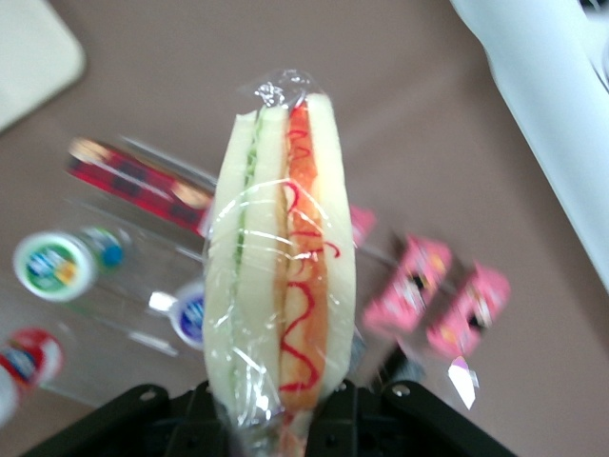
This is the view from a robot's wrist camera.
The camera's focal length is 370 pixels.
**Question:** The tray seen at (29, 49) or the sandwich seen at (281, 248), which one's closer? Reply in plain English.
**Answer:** Should be the sandwich.

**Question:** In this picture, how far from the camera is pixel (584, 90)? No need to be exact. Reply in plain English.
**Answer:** Somewhere near 0.45 m.

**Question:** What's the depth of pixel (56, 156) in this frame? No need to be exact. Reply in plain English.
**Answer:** Roughly 0.46 m.

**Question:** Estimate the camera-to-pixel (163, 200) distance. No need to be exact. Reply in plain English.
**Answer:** It's 0.37 m away.

